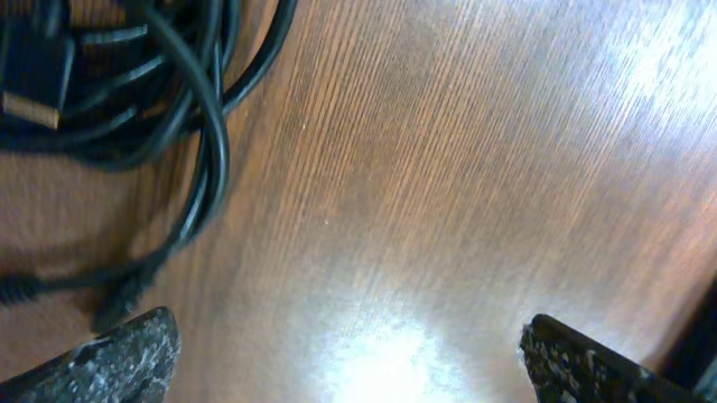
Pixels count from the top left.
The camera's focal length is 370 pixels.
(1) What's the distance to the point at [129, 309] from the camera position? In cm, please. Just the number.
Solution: 14.9
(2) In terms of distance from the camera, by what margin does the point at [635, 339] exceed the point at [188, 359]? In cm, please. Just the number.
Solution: 8.5
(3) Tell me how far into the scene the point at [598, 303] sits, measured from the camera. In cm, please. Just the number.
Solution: 22.8
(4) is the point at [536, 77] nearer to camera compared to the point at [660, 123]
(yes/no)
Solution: Yes
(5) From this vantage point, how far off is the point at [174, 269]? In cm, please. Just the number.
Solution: 15.1
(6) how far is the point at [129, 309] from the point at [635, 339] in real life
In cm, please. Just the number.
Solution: 31.1
